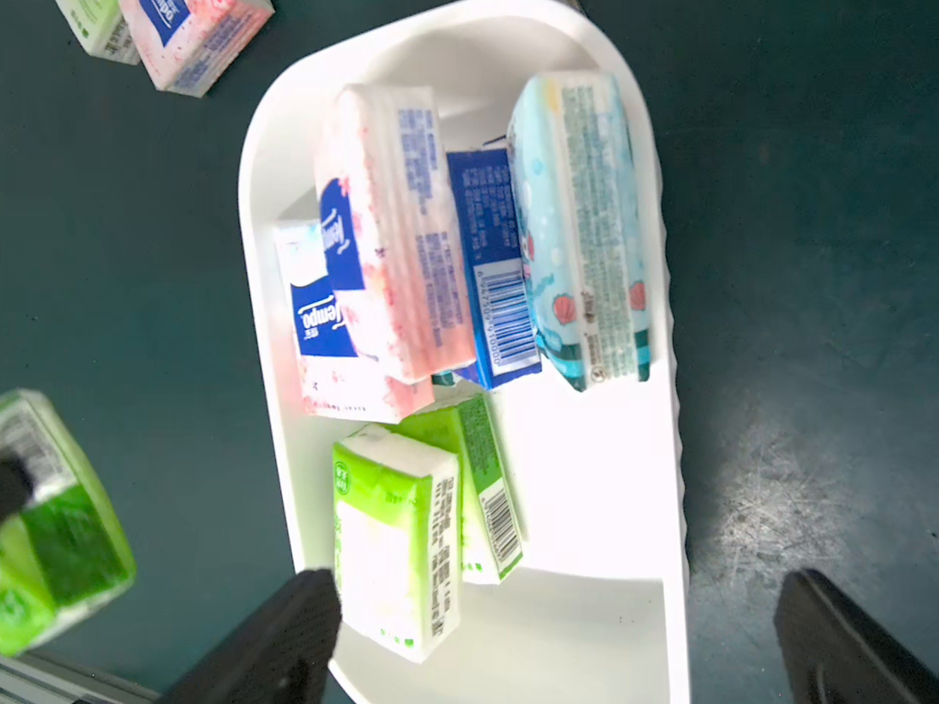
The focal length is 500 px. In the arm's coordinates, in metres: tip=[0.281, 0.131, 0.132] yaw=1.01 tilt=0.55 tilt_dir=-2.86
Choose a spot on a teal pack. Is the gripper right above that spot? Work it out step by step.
Teal pack: pixel (584, 230)
Spot straight below the gripper: (681, 421)
Error right in the picture ≈ -0.013 m
Error up in the picture ≈ 0.069 m
Picture right, in the arm's axes = (cos(yaw), sin(yaw)) = (cos(1.01), sin(1.01)) = (0.532, 0.847)
Picture up, in the arm's axes = (-sin(yaw), cos(yaw)) = (-0.847, 0.532)
Move = error right × picture right + error up × picture up = -0.013 × (0.532, 0.847) + 0.069 × (-0.847, 0.532) = (-0.065, 0.026) m
Target = tip + move = (0.281, 0.131) + (-0.065, 0.026) = (0.216, 0.157) m
Length of the move = √((-0.065)² + 0.026²) = 0.070 m
Lined up (within 0.02 m)? 0.070 ≥ 0.02, so no
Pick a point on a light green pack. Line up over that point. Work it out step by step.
Light green pack: pixel (30, 527)
Spot straight below the gripper: (681, 421)
Error right in the picture ≈ -0.199 m
Error up in the picture ≈ -0.026 m
Picture right, in the arm's axes = (cos(yaw), sin(yaw)) = (cos(1.01), sin(1.01)) = (0.532, 0.847)
Picture up, in the arm's axes = (-sin(yaw), cos(yaw)) = (-0.847, 0.532)
Move = error right × picture right + error up × picture up = -0.199 × (0.532, 0.847) + (-0.026) × (-0.847, 0.532) = (-0.084, -0.182) m
Target = tip + move = (0.281, 0.131) + (-0.084, -0.182) = (0.197, -0.051) m
Length of the move = √((-0.084)² + (-0.182)²) = 0.200 m
Lined up already (within 0.02 m)? 0.200 ≥ 0.02, so no
